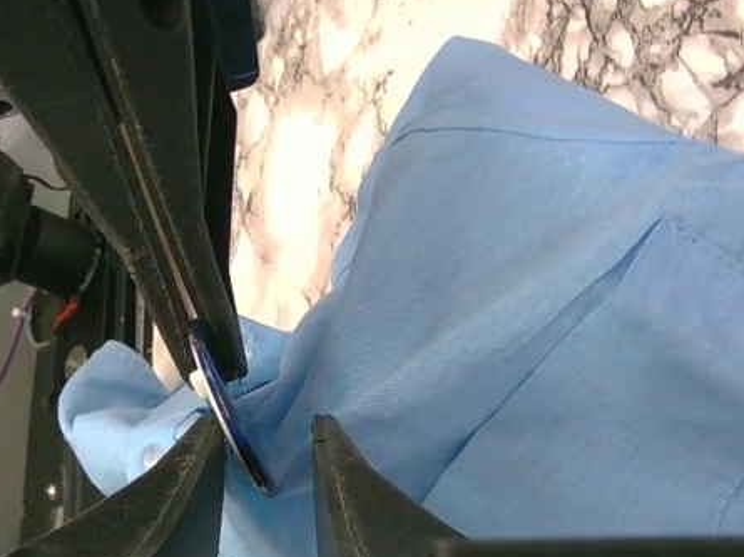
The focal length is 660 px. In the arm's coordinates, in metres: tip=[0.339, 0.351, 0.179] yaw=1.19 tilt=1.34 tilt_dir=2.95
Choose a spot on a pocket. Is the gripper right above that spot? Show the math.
Pocket: at (646, 469)
Spot straight below the gripper: (268, 430)
Offset right in the picture ≈ 0.060 m
Offset up in the picture ≈ -0.005 m
Picture right, in the arm's axes = (cos(yaw), sin(yaw)) = (cos(1.19), sin(1.19)) = (0.372, 0.928)
Picture up, in the arm's axes = (-sin(yaw), cos(yaw)) = (-0.928, 0.372)
Move = offset right × picture right + offset up × picture up = 0.060 × (0.372, 0.928) + (-0.005) × (-0.928, 0.372) = (0.027, 0.054) m
Target = tip + move = (0.339, 0.351) + (0.027, 0.054) = (0.366, 0.405) m
Length of the move = √(0.027² + 0.054²) = 0.060 m
Lined up (within 0.02 m)? 0.060 ≥ 0.02, so no
